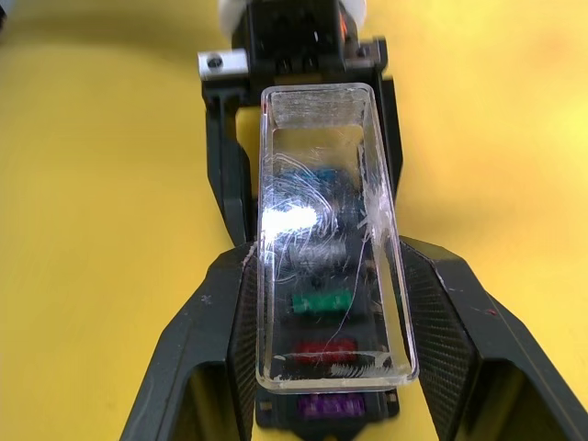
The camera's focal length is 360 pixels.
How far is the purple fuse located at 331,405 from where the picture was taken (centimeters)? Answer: 11.6 cm
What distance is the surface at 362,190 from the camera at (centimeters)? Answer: 11.7 cm
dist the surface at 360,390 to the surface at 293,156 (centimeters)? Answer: 7.3 cm
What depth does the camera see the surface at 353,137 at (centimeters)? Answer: 12.5 cm
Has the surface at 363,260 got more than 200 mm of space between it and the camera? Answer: no
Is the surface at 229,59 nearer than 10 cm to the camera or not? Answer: no
